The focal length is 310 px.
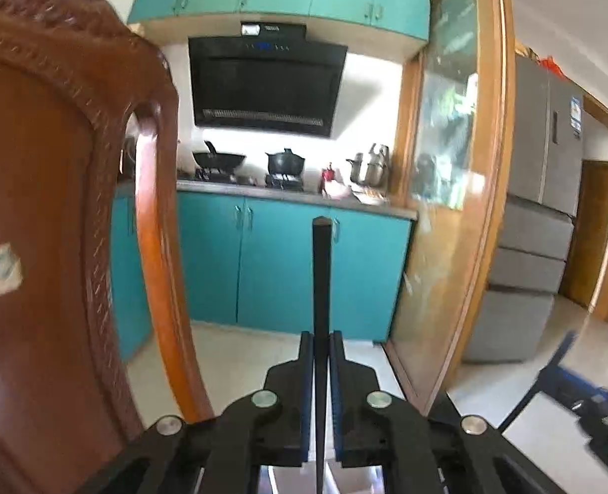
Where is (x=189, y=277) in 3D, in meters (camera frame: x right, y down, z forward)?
(-0.608, 0.155, 1.541)

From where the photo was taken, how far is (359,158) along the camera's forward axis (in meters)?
1.765

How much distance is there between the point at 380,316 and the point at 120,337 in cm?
130.0

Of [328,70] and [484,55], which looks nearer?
[484,55]

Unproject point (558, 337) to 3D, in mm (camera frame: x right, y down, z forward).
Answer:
(2195, 746, 1877)

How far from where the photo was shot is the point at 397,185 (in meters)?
1.771

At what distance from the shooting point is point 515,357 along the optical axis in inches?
58.18

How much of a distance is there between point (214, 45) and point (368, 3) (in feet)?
2.886

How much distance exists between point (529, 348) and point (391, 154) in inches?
60.76

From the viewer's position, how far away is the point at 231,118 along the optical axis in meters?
1.746

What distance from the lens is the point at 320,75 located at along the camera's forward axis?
152.3 centimetres

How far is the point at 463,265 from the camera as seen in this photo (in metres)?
0.971

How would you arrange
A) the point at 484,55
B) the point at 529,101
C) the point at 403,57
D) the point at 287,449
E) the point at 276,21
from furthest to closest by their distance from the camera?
the point at 403,57 > the point at 276,21 > the point at 529,101 > the point at 484,55 > the point at 287,449

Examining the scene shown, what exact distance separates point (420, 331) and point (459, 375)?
0.483 meters

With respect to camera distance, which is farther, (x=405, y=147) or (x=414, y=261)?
(x=405, y=147)

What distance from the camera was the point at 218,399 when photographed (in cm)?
108.8

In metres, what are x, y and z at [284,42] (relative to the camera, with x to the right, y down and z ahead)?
(-0.119, -1.117, 1.395)

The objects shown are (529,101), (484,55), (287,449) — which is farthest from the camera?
(529,101)

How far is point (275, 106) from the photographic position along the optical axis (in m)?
1.682

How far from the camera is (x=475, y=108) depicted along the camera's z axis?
953mm

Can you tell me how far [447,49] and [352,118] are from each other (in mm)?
792

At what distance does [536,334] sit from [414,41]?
1.907 m
